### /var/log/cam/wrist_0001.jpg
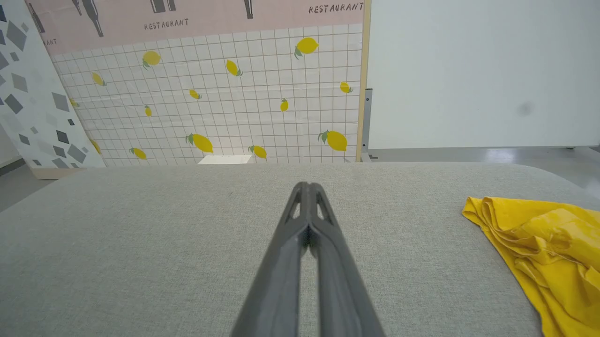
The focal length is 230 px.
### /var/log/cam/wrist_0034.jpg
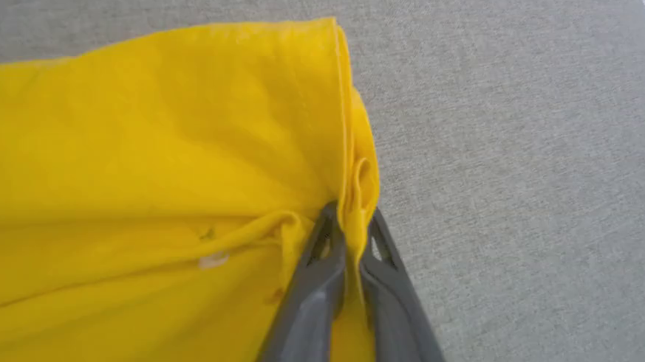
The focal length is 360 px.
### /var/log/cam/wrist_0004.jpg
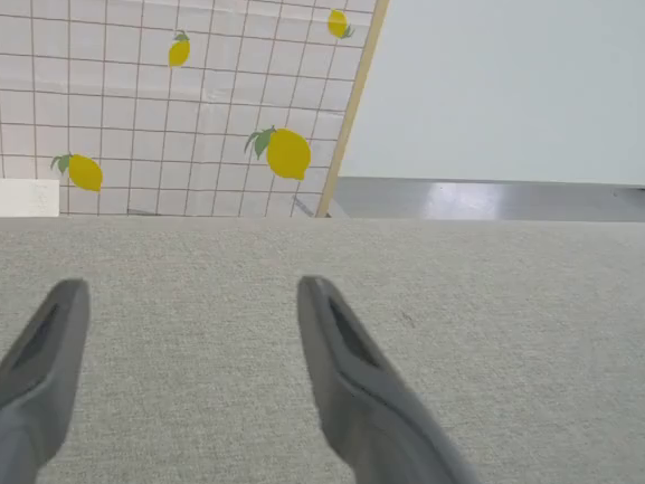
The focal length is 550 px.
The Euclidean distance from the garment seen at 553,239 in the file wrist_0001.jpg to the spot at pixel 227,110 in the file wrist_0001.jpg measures 38.2 inches.
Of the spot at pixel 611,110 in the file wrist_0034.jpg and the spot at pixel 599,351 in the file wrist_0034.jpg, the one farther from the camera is the spot at pixel 611,110 in the file wrist_0034.jpg.
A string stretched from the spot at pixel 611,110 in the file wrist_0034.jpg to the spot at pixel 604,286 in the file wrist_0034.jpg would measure 3.6 inches.
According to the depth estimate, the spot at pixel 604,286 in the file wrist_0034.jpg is 6.5 inches from the camera.
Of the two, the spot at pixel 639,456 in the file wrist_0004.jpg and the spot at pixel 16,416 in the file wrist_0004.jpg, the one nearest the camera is the spot at pixel 16,416 in the file wrist_0004.jpg.
